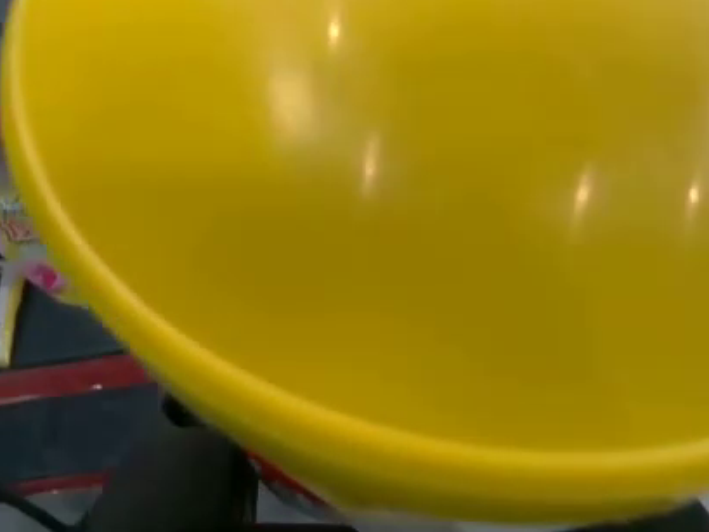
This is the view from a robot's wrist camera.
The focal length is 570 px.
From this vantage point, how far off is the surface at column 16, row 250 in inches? It's roughly 21.0 in from the lens.
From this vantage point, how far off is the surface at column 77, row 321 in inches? It's roughly 24.0 in from the lens.
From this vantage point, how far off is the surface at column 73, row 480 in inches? It's roughly 36.9 in from the lens.
